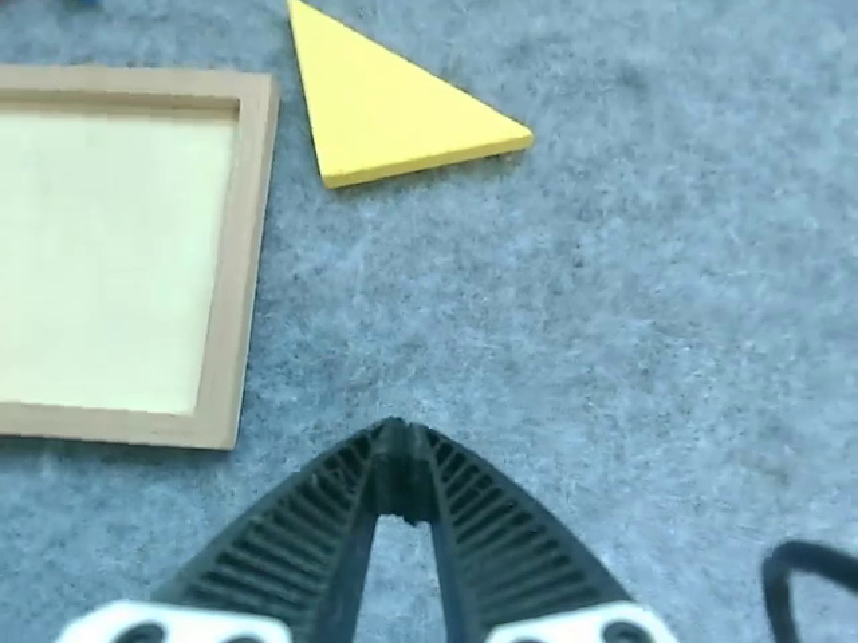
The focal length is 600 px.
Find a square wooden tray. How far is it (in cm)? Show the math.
Pixel: (136, 170)
Endpoints: (128, 442), (139, 68)
Size in the image = √((139 - 128)² + (442 - 68)²) = 374 px
Actual size ≈ 11.8 cm
Distance = focal length · actual size / size in the image = 600 · 11.8 / 374 = 18.9 cm
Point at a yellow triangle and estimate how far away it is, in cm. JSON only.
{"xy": [385, 119], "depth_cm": 19.2}
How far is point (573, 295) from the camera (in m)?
0.190
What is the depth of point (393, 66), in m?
0.196
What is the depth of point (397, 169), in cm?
19.2
